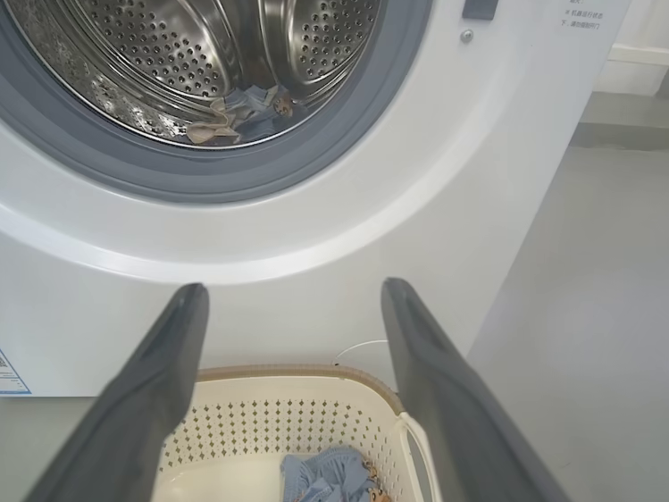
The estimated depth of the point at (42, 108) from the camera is 291 millimeters.
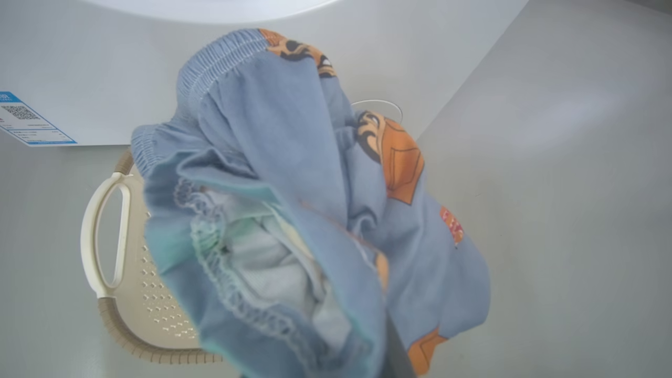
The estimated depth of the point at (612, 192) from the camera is 489 millimeters.
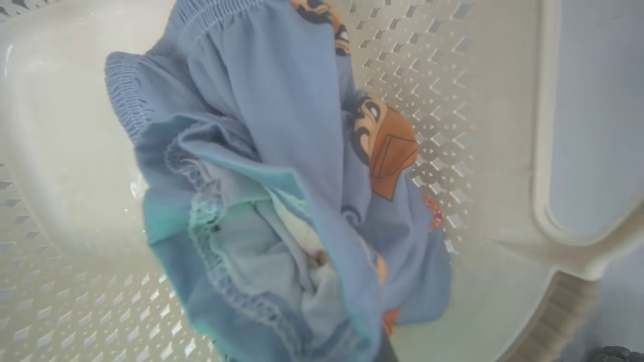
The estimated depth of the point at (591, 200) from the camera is 249 millimeters.
